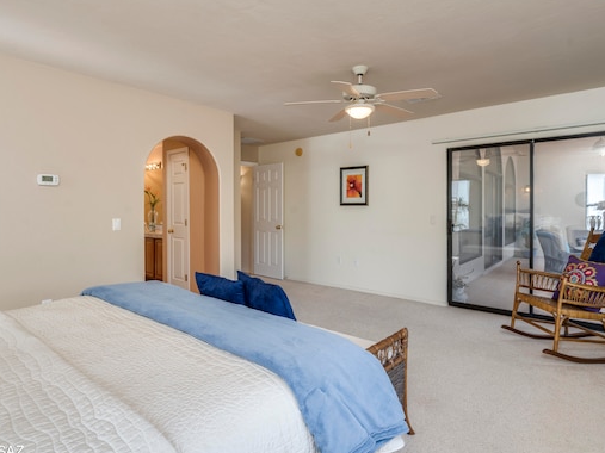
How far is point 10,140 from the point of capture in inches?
115

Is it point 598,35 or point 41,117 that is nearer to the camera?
point 598,35

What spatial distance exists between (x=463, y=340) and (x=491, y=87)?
250 cm

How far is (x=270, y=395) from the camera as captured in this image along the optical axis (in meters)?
1.22

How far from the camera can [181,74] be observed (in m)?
3.26

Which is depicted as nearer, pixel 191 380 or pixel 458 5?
pixel 191 380

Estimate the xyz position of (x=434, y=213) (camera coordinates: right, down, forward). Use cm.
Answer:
(175, -17, 485)

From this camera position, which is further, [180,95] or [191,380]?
[180,95]

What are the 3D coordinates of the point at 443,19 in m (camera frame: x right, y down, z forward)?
(0.90, -1.32, 2.31)

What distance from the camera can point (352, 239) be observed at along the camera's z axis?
5.72 metres

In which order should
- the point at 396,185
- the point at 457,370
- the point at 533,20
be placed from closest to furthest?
the point at 533,20, the point at 457,370, the point at 396,185

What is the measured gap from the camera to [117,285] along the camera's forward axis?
8.51 feet

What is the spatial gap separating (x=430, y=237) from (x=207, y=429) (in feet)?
14.3

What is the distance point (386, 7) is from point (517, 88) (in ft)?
7.38

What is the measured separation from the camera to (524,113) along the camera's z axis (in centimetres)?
413

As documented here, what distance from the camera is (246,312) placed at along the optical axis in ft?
6.23

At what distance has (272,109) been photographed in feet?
14.3

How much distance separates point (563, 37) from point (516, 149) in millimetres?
1823

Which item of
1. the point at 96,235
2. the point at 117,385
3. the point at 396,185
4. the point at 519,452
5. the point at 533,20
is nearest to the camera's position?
the point at 117,385

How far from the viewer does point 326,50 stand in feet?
9.01

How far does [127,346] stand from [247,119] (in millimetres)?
3872

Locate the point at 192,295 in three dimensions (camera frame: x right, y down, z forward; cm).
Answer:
(-69, 43, 229)

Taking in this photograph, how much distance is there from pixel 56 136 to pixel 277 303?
262cm
